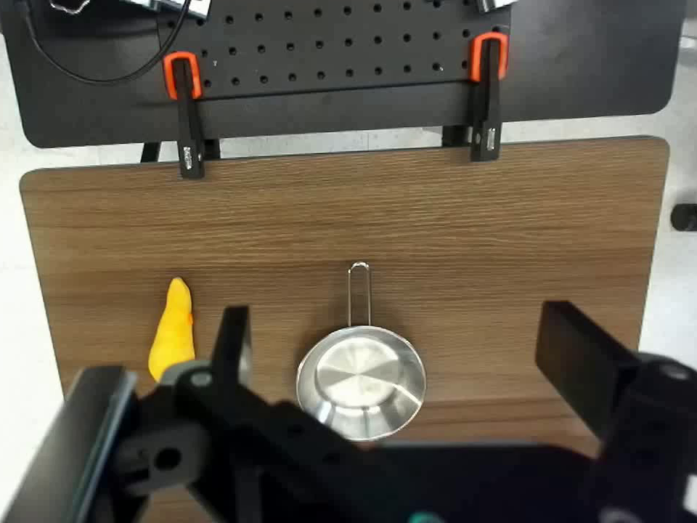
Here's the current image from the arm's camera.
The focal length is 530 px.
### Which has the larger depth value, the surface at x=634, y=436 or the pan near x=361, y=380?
The pan near x=361, y=380, I'd say.

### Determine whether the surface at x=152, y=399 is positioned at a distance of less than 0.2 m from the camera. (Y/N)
Y

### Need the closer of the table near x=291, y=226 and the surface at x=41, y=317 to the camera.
The table near x=291, y=226 is in front.

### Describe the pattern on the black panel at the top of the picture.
Rows of small round holes

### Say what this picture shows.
A small silver pan and a yellow object lie on a wood-grain tabletop below a black surface with two clamps, with black gripper parts in the foreground.

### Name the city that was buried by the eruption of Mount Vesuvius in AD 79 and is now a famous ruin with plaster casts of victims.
The city was Pompeii.

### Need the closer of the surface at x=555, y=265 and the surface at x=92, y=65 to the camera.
It's the surface at x=92, y=65.

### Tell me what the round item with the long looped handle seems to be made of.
It seems to be made of shiny metal, probably stainless steel.

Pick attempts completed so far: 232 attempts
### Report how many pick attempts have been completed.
232 attempts

